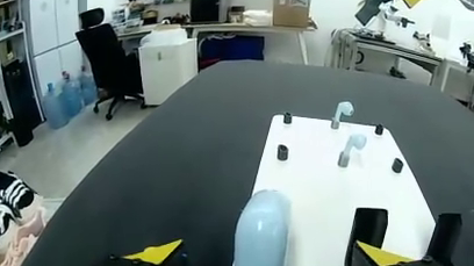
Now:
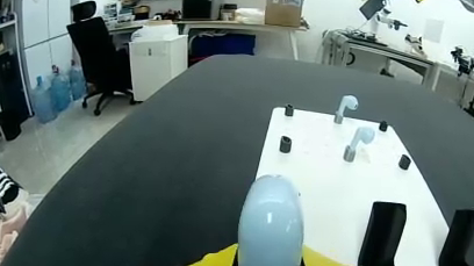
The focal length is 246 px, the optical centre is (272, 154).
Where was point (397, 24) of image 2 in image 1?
[405, 22]
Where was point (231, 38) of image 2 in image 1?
[240, 40]
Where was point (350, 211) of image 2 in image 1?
[339, 216]
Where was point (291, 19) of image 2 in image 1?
[298, 19]
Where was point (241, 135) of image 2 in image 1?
[242, 142]
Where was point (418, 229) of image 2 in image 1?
[407, 231]
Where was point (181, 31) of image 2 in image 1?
[190, 35]
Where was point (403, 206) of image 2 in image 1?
[385, 211]
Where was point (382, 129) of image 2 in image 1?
[378, 133]
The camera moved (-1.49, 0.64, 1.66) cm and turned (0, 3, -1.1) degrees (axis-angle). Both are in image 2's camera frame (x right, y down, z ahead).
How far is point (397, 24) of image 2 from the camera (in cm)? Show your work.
Match in image 1: (405, 22)
Lens distortion: too large to triangulate
Depth ≈ 213.9 cm
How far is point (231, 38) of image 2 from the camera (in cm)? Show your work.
Match in image 1: (240, 40)
Lens distortion: too large to triangulate
Depth ≈ 244.3 cm
